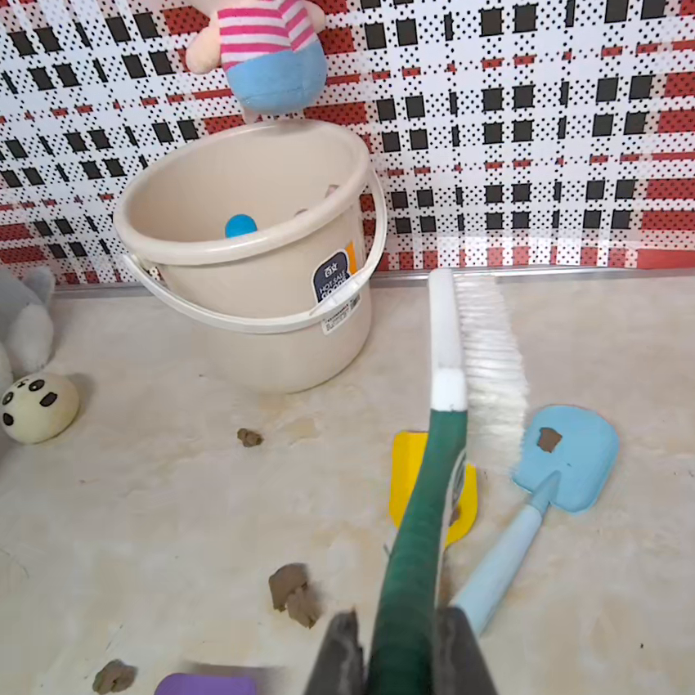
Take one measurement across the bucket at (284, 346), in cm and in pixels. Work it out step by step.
Physical size ≈ 25.0 cm
Edges: (222, 131), (305, 390)
Size in the image = sqrt((305 - 222)^2 + (390 - 131)^2) = 272 px
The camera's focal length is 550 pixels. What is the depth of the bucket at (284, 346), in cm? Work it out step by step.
Distance = focal length * physical size / size in the image = 550 * 25.0 / 272 = 50.6 cm
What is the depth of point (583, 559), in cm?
38.5
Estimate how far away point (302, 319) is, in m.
0.440
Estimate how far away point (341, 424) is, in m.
0.504
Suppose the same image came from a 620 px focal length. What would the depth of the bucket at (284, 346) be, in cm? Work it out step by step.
Distance = focal length * physical size / size in the image = 620 * 25.0 / 272 = 57.0 cm
